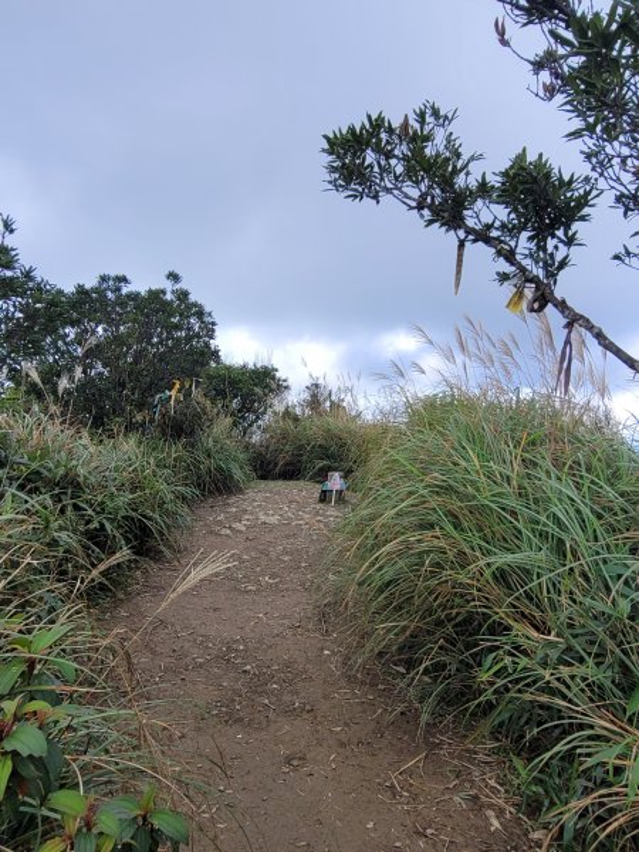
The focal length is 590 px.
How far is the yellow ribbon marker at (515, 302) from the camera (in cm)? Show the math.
Edge pixels: (519, 287), (515, 314)
Physical size across the view ~ 8.9 cm
Size in pixels = sqrt((519 - 515)**2 + (314 - 287)**2) = 27 px
Depth = focal length * physical size / size in pixels = 590 * 8.9 / 27 = 194.5 cm
